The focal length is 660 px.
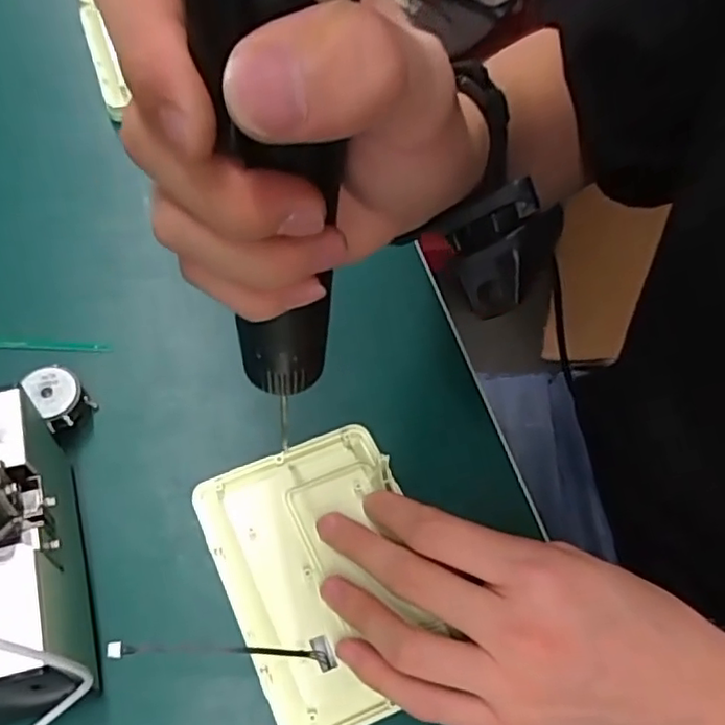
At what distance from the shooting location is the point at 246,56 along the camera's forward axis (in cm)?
13.8

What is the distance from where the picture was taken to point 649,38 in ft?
1.09

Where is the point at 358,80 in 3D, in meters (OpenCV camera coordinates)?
(-0.002, -0.056, 0.143)

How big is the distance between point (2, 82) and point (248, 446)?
383mm

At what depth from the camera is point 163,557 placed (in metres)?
0.32

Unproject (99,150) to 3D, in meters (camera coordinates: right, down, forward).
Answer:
(-0.198, -0.153, 0.487)

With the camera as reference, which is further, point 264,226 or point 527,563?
point 527,563

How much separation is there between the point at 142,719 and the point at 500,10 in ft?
3.04

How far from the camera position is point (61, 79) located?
1.733 feet

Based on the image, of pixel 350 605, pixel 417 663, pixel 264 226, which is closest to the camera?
pixel 264 226

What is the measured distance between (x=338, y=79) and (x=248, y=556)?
22.2 cm

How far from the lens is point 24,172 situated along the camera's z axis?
462mm

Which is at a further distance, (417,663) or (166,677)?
(166,677)

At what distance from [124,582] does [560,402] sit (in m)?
0.36

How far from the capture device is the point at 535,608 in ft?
0.83

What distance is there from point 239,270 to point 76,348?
236 mm

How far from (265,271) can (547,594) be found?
6.48 inches

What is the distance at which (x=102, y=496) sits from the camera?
0.33 metres

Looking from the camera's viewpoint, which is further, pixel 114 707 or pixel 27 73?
pixel 27 73

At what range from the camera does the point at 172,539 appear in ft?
1.06

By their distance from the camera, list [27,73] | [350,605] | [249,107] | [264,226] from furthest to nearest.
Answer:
[27,73] > [350,605] > [264,226] > [249,107]

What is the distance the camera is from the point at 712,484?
1.171 ft

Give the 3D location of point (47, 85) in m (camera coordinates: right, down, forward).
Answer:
(-0.253, -0.216, 0.521)
